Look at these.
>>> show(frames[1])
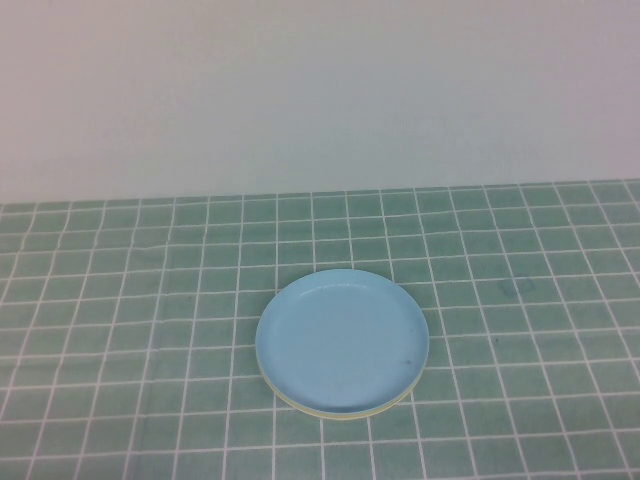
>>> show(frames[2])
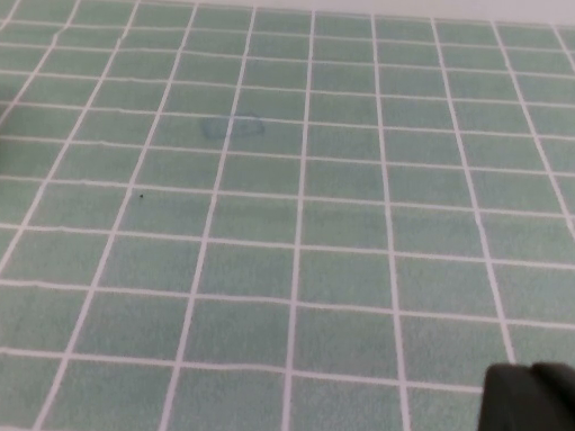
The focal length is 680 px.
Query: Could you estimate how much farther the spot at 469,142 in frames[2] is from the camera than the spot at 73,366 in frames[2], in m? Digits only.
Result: 0.150
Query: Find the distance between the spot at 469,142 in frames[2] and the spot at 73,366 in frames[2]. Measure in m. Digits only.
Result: 0.279
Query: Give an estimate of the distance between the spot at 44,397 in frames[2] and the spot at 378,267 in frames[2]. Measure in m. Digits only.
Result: 0.170
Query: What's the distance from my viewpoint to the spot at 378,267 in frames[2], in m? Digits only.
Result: 0.348
